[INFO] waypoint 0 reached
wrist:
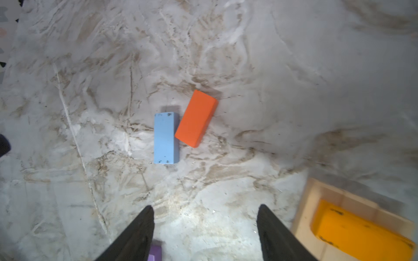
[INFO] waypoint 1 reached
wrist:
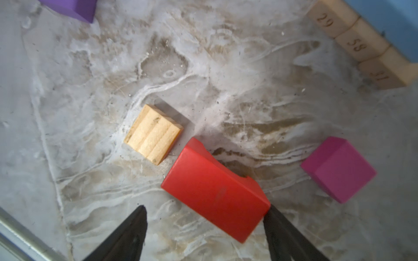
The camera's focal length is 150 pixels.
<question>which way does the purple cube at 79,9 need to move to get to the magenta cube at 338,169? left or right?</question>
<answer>Right.</answer>
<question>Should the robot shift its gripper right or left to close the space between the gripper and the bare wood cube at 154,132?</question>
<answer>Left.</answer>
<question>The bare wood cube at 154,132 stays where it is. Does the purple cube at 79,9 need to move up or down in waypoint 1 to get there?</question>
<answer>Down.</answer>
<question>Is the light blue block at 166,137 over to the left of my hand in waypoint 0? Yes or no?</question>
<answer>Yes.</answer>
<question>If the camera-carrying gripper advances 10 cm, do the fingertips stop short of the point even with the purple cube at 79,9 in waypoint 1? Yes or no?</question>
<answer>No.</answer>
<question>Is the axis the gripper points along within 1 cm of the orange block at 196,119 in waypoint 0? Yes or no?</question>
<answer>No.</answer>
